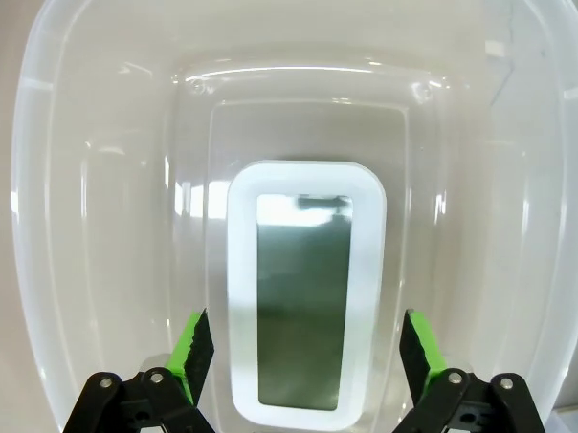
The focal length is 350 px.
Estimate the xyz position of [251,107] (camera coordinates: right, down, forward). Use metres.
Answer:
(-0.022, -0.063, 0.192)

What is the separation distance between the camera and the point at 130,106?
0.201 m

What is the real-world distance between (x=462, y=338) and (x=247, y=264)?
0.148 metres

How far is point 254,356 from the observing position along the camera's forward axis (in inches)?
6.22

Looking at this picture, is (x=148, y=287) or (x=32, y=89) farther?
(x=148, y=287)

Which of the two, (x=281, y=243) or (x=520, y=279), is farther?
(x=520, y=279)

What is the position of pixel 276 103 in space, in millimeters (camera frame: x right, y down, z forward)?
(-7, -64, 190)

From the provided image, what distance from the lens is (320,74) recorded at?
0.605 ft

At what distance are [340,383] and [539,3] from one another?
185 mm

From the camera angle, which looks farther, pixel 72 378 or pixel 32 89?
pixel 72 378

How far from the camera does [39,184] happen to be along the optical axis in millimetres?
109

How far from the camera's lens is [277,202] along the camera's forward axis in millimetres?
147

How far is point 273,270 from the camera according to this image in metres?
0.151

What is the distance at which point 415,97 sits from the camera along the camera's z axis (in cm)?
18.0

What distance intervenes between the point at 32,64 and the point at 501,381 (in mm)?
193

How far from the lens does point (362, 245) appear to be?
145 millimetres

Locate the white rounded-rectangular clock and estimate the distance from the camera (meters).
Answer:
(305,288), 0.150 meters

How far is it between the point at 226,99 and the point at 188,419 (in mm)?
168
